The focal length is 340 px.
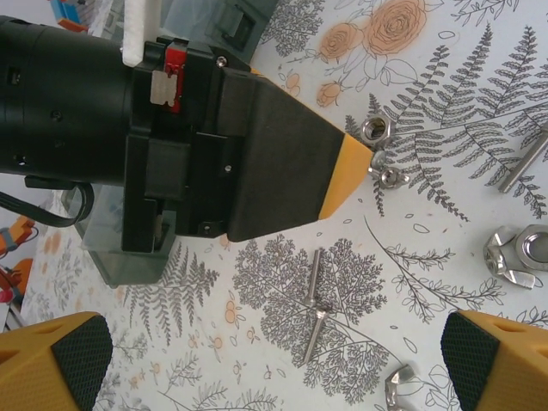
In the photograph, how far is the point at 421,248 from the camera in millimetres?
175

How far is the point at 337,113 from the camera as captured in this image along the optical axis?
226 millimetres

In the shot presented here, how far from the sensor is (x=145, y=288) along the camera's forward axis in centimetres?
34.4

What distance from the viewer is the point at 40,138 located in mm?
110

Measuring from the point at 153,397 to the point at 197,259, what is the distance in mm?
132

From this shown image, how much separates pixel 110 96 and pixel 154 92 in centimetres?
2.5

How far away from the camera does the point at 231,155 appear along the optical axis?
120 mm

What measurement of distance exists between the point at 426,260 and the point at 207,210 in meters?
0.12

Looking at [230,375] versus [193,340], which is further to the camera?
[193,340]

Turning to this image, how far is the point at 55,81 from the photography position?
0.349 ft

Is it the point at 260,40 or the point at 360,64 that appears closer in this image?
the point at 360,64

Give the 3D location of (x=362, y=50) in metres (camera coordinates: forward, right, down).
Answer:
(0.222, 0.058, -0.102)

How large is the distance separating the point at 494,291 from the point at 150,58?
0.17 meters

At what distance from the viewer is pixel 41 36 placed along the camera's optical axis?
0.359 feet

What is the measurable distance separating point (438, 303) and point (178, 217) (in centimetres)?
13.0

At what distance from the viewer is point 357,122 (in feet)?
0.70

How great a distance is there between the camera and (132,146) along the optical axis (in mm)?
96

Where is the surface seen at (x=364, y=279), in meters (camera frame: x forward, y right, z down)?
(0.193, 0.051, 0.042)

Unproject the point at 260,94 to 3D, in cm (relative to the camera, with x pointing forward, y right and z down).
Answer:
(11.0, -0.4, -3.6)

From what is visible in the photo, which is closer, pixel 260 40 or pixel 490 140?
pixel 490 140

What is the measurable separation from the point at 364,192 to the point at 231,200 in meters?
0.10

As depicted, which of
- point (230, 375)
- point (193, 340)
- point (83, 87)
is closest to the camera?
point (83, 87)

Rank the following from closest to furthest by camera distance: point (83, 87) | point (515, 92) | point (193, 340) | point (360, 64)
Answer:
1. point (83, 87)
2. point (515, 92)
3. point (360, 64)
4. point (193, 340)
